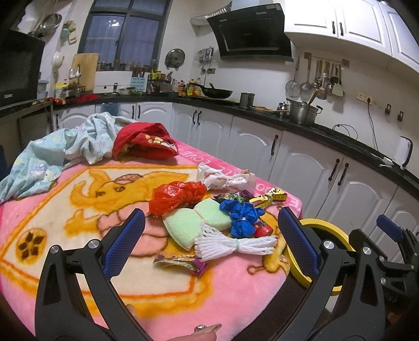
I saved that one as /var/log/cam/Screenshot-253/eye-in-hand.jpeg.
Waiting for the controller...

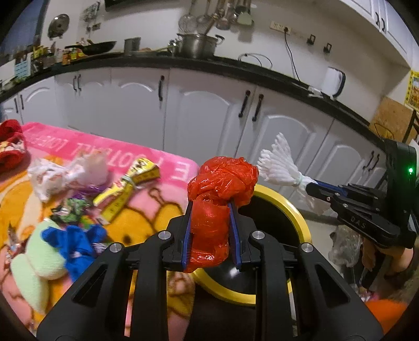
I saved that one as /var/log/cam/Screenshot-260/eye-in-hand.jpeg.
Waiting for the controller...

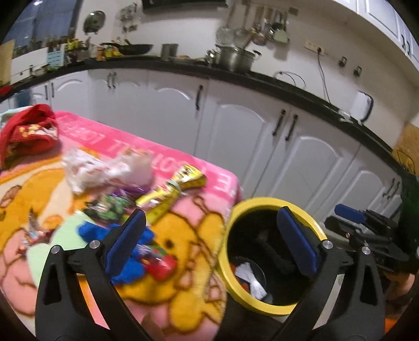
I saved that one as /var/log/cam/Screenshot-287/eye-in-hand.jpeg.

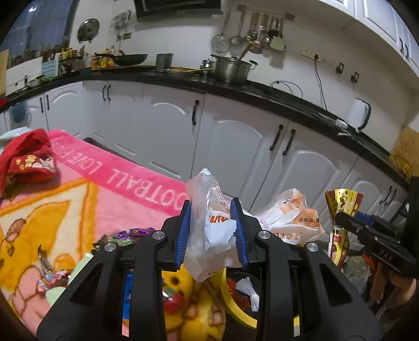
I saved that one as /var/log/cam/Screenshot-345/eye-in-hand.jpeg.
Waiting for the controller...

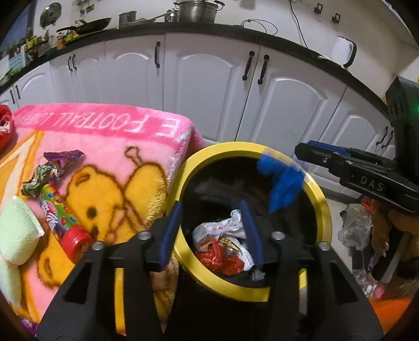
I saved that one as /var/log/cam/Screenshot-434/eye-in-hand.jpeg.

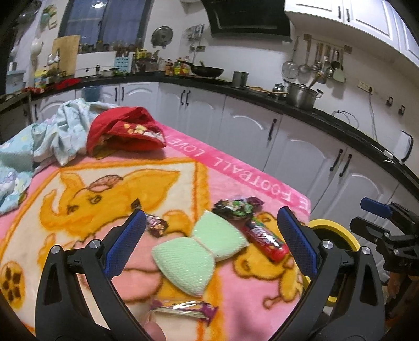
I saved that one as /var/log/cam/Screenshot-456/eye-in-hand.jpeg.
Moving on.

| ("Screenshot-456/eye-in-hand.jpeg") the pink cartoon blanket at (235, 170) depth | 17.3in |
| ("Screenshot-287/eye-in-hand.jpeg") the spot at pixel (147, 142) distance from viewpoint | 14.8in |
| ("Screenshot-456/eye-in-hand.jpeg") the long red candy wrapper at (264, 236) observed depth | 9.0in |
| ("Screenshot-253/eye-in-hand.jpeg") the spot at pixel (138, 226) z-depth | 3.8in |
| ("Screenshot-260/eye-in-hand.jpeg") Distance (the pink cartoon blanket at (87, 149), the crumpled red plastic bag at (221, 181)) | 13.5in |
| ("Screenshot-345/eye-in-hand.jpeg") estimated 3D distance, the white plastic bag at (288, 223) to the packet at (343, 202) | 3.9in |
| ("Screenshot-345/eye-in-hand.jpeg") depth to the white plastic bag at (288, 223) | 5.3in |
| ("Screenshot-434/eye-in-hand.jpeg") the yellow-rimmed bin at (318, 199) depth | 9.3in |
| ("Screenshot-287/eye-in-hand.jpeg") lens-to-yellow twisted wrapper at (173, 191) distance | 9.2in |
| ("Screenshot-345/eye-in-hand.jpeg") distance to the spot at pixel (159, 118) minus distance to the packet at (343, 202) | 27.4in |
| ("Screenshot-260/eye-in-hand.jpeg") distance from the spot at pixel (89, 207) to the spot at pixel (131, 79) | 29.9in |
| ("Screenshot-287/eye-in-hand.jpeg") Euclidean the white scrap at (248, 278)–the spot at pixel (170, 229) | 14.2in |
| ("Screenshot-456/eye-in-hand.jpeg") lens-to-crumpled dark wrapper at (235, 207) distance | 11.2in |
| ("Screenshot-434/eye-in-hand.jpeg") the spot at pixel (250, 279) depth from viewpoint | 13.0in |
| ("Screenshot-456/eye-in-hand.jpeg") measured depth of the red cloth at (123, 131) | 13.8in |
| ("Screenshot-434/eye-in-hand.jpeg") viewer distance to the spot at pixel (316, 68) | 16.8in |
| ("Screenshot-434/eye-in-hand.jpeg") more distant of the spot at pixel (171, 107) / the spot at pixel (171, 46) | the spot at pixel (171, 107) |
